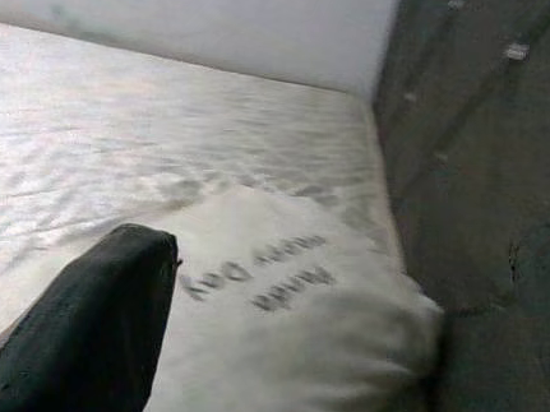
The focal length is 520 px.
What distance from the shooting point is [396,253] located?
0.754m

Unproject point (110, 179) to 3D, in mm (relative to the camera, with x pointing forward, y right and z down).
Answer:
(821, -254, -41)

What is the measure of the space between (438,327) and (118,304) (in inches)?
19.37

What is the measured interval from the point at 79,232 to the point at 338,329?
0.421m

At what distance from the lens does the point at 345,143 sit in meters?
1.064

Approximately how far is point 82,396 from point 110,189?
2.513 ft

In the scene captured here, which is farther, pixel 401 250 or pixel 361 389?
pixel 401 250

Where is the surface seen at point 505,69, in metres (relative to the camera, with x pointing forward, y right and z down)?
(0.495, 0.226, -0.134)

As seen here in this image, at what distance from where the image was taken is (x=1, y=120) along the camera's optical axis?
36.41 inches

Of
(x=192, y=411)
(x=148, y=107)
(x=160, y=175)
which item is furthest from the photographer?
(x=148, y=107)

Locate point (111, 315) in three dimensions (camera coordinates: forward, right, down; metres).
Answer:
(0.074, -0.023, 0.015)

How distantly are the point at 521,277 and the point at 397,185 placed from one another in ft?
2.482

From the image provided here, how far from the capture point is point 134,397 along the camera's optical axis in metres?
0.085

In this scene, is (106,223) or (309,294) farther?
(106,223)

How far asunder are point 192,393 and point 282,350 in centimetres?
8.0

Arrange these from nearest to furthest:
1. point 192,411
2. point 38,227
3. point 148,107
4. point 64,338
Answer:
point 64,338 < point 192,411 < point 38,227 < point 148,107

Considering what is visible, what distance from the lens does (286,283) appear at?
17.18 inches

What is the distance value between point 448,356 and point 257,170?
507 mm

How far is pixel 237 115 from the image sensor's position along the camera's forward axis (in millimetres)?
1096

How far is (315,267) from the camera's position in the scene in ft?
1.522

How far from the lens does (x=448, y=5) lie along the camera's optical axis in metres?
0.741

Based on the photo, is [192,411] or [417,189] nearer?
[192,411]

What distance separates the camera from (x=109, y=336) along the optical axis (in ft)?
0.239
